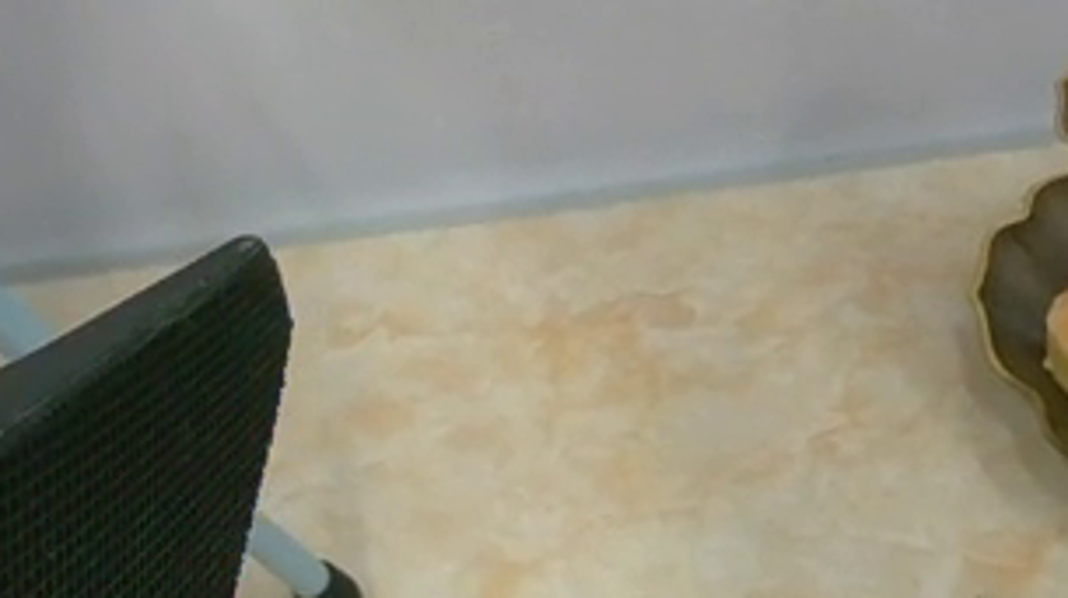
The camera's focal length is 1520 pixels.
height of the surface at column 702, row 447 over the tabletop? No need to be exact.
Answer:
0 cm
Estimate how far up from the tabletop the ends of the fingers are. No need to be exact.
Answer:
39 cm
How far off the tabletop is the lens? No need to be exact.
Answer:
49 cm
